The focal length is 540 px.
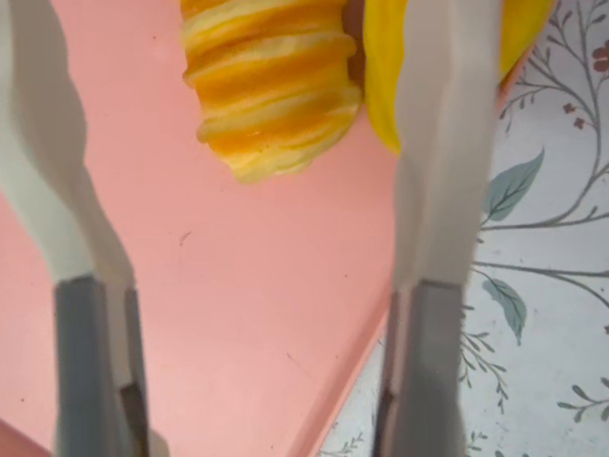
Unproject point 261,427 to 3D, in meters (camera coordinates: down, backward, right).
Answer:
(0.082, -0.244, -0.020)

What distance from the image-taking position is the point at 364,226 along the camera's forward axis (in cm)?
22.9

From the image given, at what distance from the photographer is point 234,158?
200 millimetres

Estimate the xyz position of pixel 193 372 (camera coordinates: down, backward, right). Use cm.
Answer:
(6.0, -24.3, -5.1)

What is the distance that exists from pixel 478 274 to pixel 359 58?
97mm

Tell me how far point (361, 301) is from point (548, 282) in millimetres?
75

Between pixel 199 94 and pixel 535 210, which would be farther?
pixel 535 210

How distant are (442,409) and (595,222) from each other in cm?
18.9

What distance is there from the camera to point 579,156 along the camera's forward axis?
0.22 m

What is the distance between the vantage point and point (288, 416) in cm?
24.2

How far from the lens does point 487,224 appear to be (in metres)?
0.23

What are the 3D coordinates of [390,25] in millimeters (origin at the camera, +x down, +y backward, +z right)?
(-66, -185, 29)

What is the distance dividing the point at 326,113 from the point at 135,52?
0.09 m

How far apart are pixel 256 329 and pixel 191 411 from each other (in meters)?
0.05

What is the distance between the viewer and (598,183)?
0.735 ft

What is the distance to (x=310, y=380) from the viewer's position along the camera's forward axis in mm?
239

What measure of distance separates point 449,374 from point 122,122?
0.656 ft

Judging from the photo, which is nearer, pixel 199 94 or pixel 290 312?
pixel 199 94

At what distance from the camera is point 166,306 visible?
0.24 meters

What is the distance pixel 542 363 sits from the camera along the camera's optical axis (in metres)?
0.23
